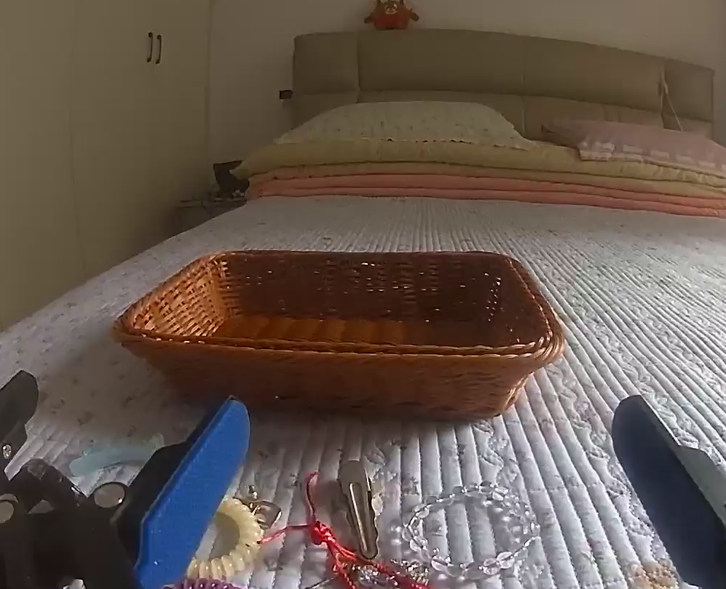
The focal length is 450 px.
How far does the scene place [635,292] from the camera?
469 mm

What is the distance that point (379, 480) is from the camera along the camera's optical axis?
0.23 metres

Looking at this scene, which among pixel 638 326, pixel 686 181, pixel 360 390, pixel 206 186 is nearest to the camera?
pixel 360 390

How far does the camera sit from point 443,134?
1185mm

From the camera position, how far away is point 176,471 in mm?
79

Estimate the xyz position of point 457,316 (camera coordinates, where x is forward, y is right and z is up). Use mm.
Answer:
(386, 82, -20)

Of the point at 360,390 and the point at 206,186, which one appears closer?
the point at 360,390

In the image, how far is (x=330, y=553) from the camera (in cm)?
17.9

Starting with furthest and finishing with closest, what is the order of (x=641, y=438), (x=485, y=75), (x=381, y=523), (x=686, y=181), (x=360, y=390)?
(x=485, y=75) > (x=686, y=181) > (x=360, y=390) > (x=381, y=523) > (x=641, y=438)

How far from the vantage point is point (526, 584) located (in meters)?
0.15

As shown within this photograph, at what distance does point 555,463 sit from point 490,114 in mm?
1233

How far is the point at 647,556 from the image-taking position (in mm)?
149

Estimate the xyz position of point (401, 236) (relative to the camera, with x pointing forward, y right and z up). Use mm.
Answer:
(756, 65, 98)

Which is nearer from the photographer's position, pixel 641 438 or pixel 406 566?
pixel 641 438

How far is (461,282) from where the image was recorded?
386 mm

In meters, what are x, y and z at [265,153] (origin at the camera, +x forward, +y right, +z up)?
(1.242, -0.292, 0.404)

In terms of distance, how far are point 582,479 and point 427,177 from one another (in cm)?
106.9

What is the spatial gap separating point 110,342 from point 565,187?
45.24 inches

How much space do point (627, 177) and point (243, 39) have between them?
176.8 centimetres

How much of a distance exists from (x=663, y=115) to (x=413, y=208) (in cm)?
134.9

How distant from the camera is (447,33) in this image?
1.57 meters

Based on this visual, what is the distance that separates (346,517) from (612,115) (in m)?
1.86

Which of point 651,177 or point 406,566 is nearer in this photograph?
point 406,566
